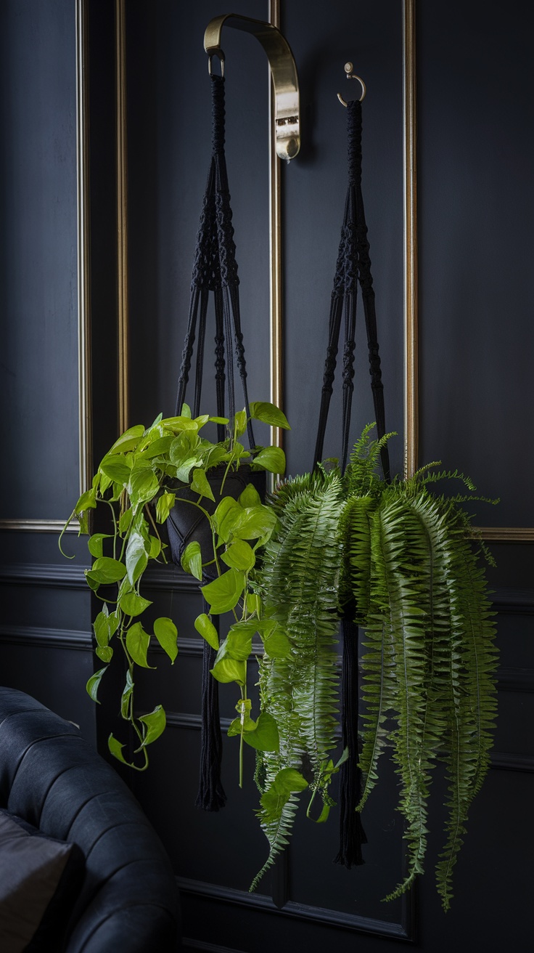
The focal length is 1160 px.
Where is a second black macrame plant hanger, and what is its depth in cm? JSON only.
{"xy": [342, 303], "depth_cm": 179.5}
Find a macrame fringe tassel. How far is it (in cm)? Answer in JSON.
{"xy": [351, 763], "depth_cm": 152.0}
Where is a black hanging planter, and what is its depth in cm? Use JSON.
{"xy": [229, 349], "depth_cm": 180.5}
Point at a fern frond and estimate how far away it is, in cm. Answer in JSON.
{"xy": [305, 634], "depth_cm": 144.6}
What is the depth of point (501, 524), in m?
1.789
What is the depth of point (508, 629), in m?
1.790
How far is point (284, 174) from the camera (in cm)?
193.1
